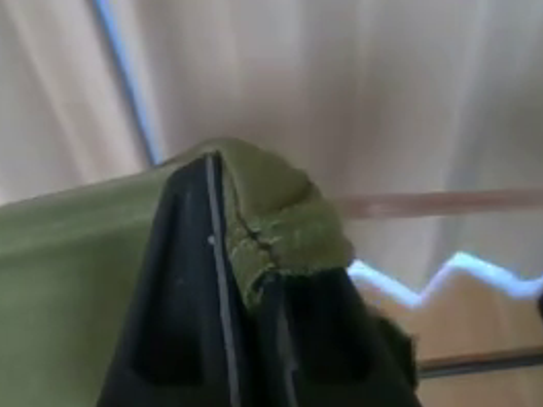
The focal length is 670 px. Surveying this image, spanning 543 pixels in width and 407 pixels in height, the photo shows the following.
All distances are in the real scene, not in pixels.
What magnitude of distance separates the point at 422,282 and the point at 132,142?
0.63m

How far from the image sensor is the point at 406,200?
1.01 meters

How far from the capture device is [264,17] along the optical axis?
28.52 inches

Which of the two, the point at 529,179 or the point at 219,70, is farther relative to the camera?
the point at 529,179

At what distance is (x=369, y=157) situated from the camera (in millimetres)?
983

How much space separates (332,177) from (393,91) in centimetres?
16.8

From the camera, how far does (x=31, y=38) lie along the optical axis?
0.77 meters

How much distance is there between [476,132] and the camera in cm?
92.4

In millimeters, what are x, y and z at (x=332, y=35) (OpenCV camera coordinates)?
(63, -187, 761)

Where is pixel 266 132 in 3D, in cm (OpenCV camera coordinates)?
(-1.1, -9.5, 90.0)

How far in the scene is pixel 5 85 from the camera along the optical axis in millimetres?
787

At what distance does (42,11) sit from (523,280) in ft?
3.18

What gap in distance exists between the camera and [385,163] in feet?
3.25

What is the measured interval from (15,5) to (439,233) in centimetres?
71.8

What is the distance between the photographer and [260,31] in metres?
0.74

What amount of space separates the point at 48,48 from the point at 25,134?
0.503 ft

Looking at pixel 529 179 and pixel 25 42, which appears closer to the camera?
pixel 25 42

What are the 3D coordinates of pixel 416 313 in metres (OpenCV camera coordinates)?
(0.260, 0.203, 1.291)

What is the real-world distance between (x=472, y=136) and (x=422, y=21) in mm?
218

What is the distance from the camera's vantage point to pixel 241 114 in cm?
87.8
